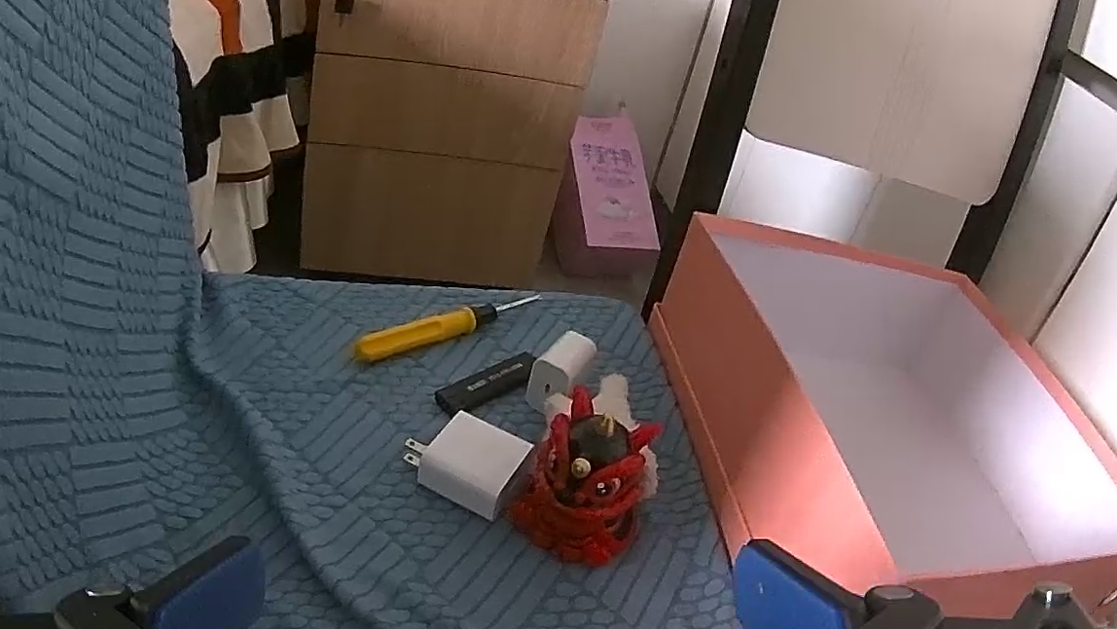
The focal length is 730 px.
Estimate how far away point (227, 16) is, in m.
0.705
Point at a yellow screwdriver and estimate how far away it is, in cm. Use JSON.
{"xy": [391, 342], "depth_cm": 50.6}
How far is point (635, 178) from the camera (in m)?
1.389
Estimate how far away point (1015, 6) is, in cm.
45.9
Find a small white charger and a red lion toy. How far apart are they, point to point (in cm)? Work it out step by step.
Small white charger: pixel (478, 464), depth ~ 41.6 cm
Red lion toy: pixel (575, 509), depth ~ 37.7 cm
Gap in the image plane ~ 5.5 cm
Depth gap = 41.6 - 37.7 = 3.9 cm
Total distance = sqrt(gap in the image plane**2 + depth gap**2) = sqrt(5.5**2 + 3.9**2) = 6.7 cm
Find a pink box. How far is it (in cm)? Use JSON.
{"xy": [601, 228], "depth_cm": 133.1}
